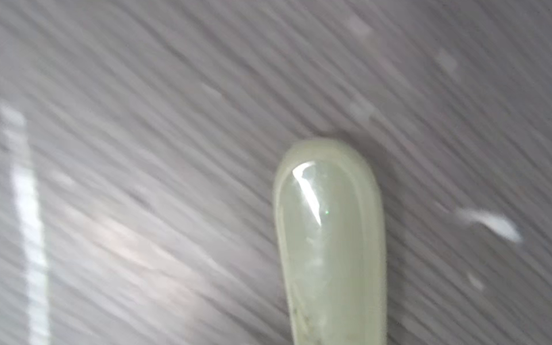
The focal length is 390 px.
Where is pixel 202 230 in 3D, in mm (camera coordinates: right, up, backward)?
(-16, -13, -91)

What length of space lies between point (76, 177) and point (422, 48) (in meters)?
0.080

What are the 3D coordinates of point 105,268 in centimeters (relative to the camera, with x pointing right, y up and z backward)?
(-3.7, -2.1, -9.3)

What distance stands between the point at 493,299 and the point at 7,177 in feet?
0.369

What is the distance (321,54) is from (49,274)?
75 millimetres

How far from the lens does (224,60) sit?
0.090 meters

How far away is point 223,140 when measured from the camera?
0.296 ft

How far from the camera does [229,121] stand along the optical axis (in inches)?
3.54

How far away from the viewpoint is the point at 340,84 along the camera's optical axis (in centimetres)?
8.7

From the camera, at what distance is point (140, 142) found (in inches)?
3.61

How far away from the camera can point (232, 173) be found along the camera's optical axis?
90mm

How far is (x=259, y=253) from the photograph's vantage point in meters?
0.090

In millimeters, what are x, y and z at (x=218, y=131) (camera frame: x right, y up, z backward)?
(-12, 8, -90)

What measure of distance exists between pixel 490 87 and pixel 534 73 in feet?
0.037

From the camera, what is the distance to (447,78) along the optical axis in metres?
0.085

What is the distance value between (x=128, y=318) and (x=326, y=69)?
2.71 inches

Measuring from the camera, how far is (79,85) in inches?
3.64

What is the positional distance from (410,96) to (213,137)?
0.147ft
